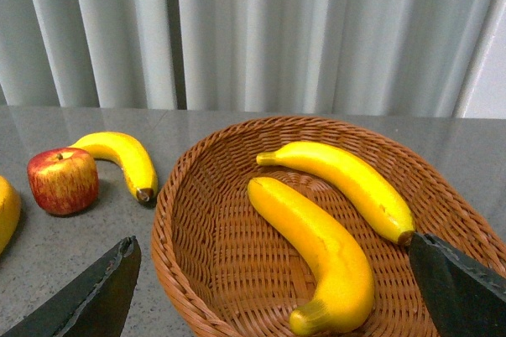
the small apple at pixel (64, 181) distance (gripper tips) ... 11.8 inches
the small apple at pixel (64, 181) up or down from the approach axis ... down
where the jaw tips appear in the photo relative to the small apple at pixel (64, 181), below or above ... below
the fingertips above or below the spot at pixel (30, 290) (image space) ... above
